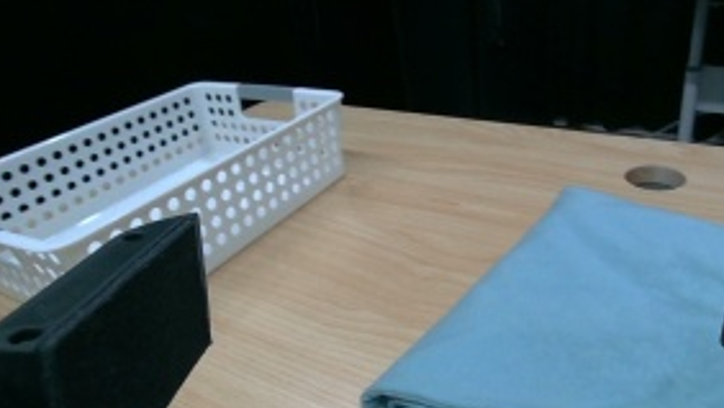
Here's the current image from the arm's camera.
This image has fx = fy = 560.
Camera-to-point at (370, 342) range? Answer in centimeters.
34.2 centimeters.

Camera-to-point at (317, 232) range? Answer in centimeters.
47.1 centimeters.

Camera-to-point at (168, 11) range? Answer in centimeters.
132.6 centimeters.

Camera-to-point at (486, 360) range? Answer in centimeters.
27.1 centimeters.

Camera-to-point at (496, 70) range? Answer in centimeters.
176.7 centimeters.

